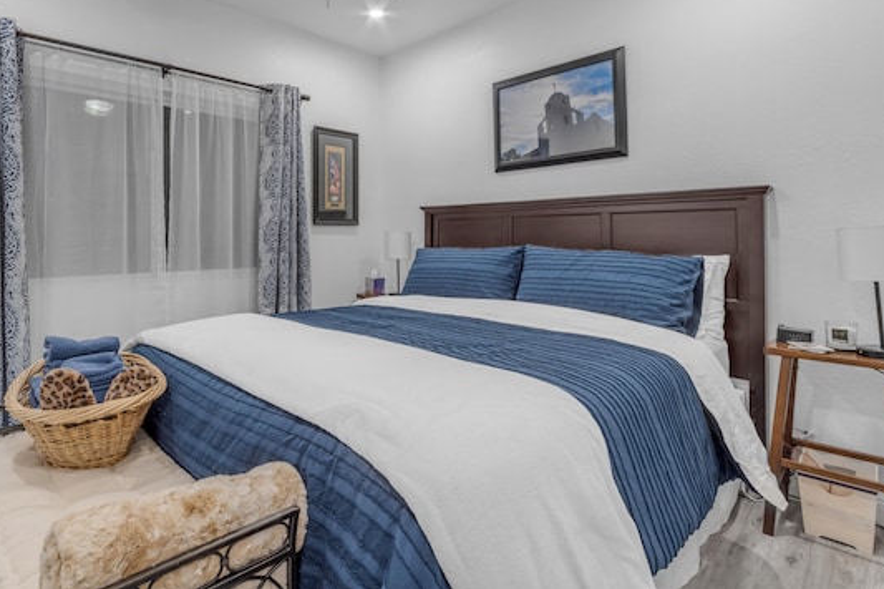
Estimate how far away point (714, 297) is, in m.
2.260
